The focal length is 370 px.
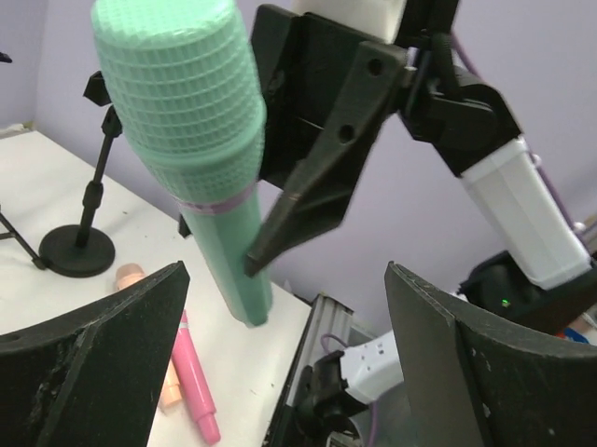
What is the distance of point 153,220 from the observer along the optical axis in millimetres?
754

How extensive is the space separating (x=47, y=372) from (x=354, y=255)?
730 millimetres

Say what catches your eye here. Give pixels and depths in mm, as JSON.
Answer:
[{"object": "green microphone", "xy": [187, 122], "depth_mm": 98}]

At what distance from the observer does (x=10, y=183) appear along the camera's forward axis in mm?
642

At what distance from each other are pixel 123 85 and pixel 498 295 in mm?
420

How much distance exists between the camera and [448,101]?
0.811ft

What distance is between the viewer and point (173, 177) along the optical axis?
0.114 meters

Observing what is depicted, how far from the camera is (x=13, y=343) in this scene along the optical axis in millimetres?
73

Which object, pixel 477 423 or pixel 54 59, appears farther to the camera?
pixel 54 59

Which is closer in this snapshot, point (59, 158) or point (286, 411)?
point (286, 411)

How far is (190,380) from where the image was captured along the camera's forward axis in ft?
1.691

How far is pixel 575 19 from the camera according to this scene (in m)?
0.515

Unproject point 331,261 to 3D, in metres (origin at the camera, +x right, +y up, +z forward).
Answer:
(0.067, -0.073, 0.798)

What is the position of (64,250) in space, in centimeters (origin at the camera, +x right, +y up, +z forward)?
(-38.0, -3.6, 58.1)

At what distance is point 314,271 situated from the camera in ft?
2.693

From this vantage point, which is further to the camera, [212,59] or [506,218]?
[506,218]

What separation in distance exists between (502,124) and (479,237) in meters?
0.484

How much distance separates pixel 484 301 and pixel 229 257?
350 millimetres
